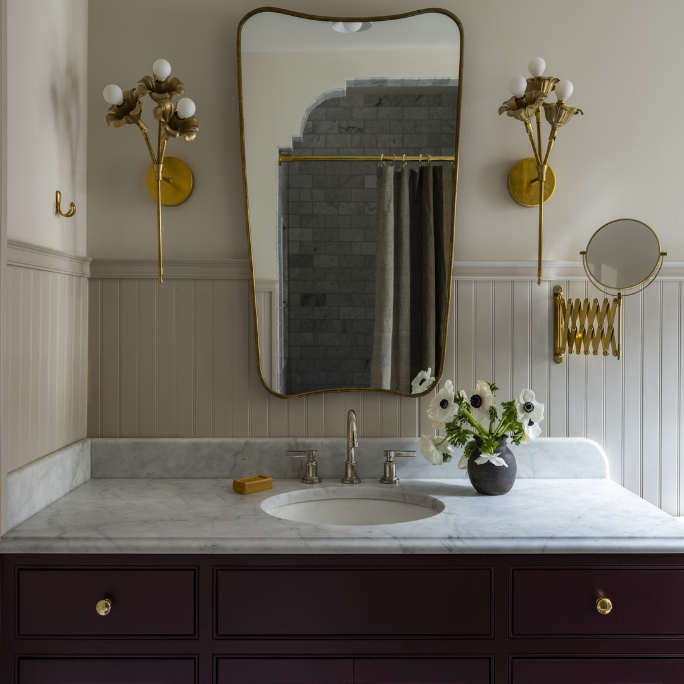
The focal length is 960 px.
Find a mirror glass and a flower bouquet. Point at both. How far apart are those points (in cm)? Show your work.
Mirror glass: pixel (349, 194), depth: about 246.0 cm
Flower bouquet: pixel (480, 428), depth: about 233.9 cm
Gap in the image plane: about 66.8 cm
Depth gap = 246.0 - 233.9 = 12.1 cm
Distance = sqrt(gap in the image plane^2 + depth gap^2) = sqrt(66.8^2 + 12.1^2) = 67.9 cm
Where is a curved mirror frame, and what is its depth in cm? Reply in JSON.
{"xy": [270, 177], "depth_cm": 247.4}
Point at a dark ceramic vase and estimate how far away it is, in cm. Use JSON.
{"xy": [492, 472], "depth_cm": 231.2}
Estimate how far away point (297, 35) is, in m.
2.476
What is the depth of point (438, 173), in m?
2.488
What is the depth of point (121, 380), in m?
2.527
